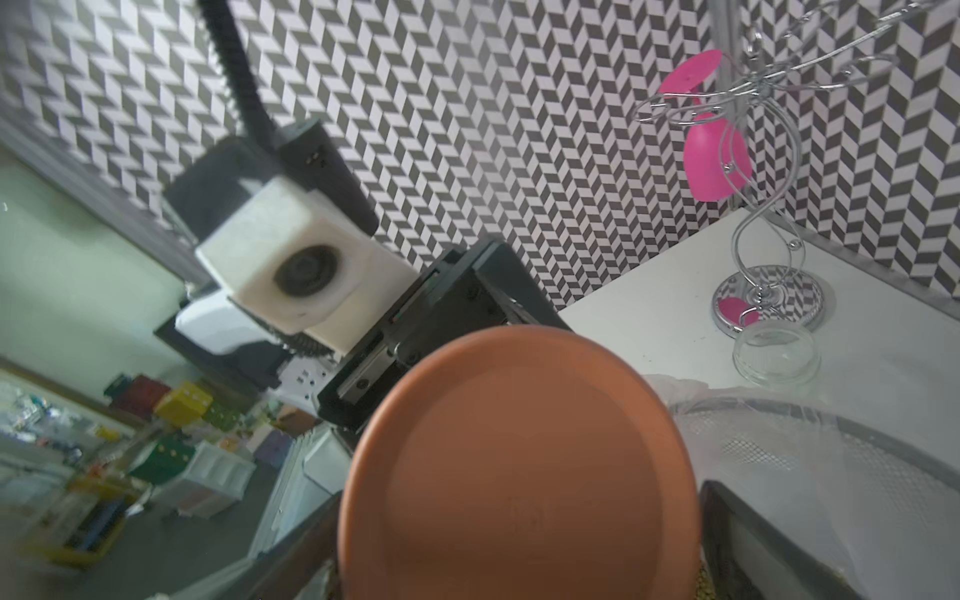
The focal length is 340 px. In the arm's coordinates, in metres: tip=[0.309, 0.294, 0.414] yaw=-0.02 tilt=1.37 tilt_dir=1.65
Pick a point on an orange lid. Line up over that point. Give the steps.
Orange lid: at (518, 467)
Going straight down, the gripper lands at: (517, 506)
Error right in the image ≈ 0.009 m
Error up in the image ≈ -0.001 m
Image right, in the arm's axes = (cos(yaw), sin(yaw)) = (cos(-0.02), sin(-0.02)) = (1.000, -0.020)
Image up, in the arm's axes = (-sin(yaw), cos(yaw)) = (0.020, 1.000)
Move = error right · image right + error up · image up = 0.009 · (1.000, -0.020) + (-0.001) · (0.020, 1.000) = (0.009, -0.001) m
Goal = tip + move = (0.309, 0.294) + (0.009, -0.001) = (0.318, 0.293) m
Distance to move = √(0.009² + (-0.001)²) = 0.009 m
Lined up to begin with (within 0.02 m)? 0.009 < 0.02, so yes
